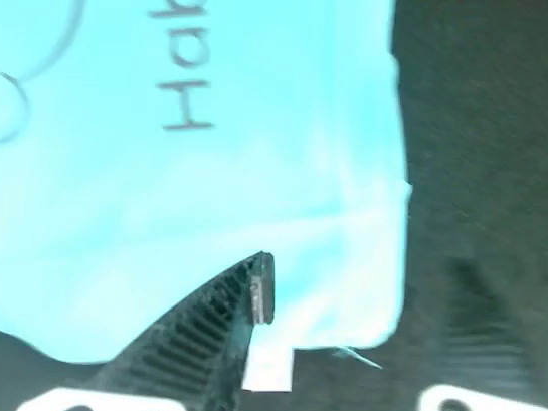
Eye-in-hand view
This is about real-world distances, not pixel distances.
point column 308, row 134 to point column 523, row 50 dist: 0.089 m
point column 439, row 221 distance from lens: 0.185 m
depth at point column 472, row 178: 0.180 m
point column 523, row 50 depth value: 0.169 m
